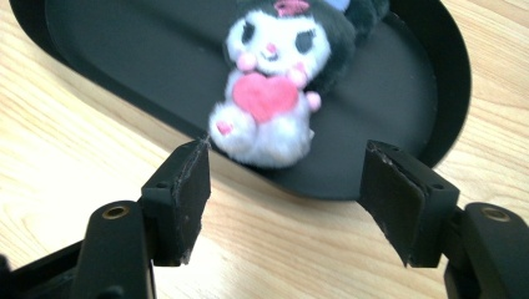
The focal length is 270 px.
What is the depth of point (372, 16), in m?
0.158
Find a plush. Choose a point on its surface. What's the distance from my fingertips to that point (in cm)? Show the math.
Where the fingertips would meet: pixel (285, 170), depth ≈ 11.2 cm
Plush: pixel (292, 39), depth ≈ 13.7 cm
Ahead = object depth - fingertip depth = 13.7 - 11.2 = 2.5 cm
Right of the fingertips ≈ 0.6 cm
Down from the fingertips ≈ -6.5 cm
Straight-line distance = √(ahead² + right² + down²) = √(2.5² + 0.6² + (-6.5)²) = 7.0 cm
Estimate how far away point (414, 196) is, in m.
0.075
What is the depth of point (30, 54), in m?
0.188
